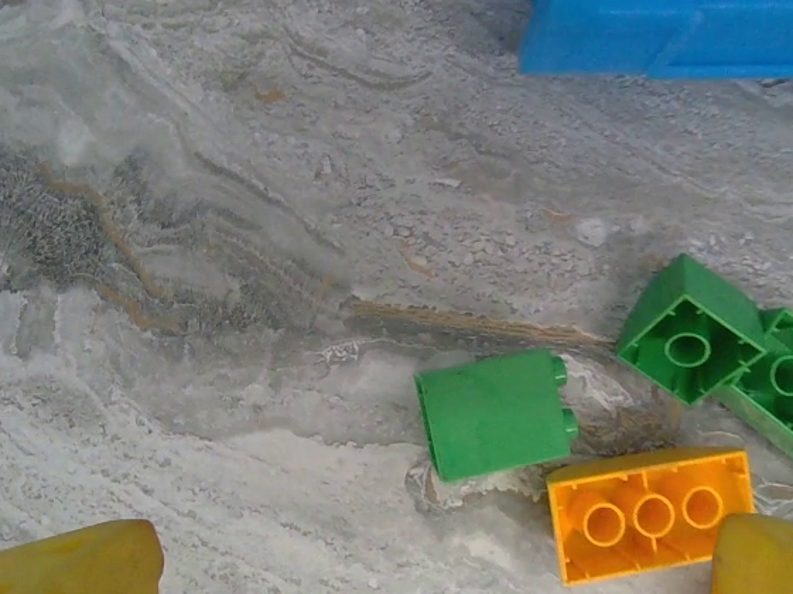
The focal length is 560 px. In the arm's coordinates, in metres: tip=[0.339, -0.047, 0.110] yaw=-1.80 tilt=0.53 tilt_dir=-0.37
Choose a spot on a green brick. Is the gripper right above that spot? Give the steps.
Green brick: pixel (496, 413)
Going straight down, the gripper lands at: (410, 467)
Gap right in the picture ≈ 0.023 m
Gap up in the picture ≈ 0.020 m
Picture right, in the arm's axes = (cos(yaw), sin(yaw)) = (cos(-1.80), sin(-1.80)) = (-0.227, -0.974)
Picture up, in the arm's axes = (-sin(yaw), cos(yaw)) = (0.974, -0.227)
Move = gap right · picture right + gap up · picture up = 0.023 · (-0.227, -0.974) + 0.020 · (0.974, -0.227) = (0.014, -0.027) m
Target = tip + move = (0.339, -0.047) + (0.014, -0.027) = (0.353, -0.074) m
Length of the move = √(0.014² + (-0.027)²) = 0.030 m
Lined up (within 0.02 m)? 0.030 ≥ 0.02, so no
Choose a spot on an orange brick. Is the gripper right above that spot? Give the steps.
Orange brick: pixel (649, 512)
Going straight down, the gripper lands at: (410, 467)
Gap right in the picture ≈ 0.075 m
Gap up in the picture ≈ -0.012 m
Picture right, in the arm's axes = (cos(yaw), sin(yaw)) = (cos(-1.80), sin(-1.80)) = (-0.227, -0.974)
Picture up, in the arm's axes = (-sin(yaw), cos(yaw)) = (0.974, -0.227)
Move = gap right · picture right + gap up · picture up = 0.075 · (-0.227, -0.974) + (-0.012) · (0.974, -0.227) = (-0.029, -0.070) m
Target = tip + move = (0.339, -0.047) + (-0.029, -0.070) = (0.310, -0.117) m
Length of the move = √((-0.029)² + (-0.070)²) = 0.076 m
Lined up (within 0.02 m)? 0.076 ≥ 0.02, so no
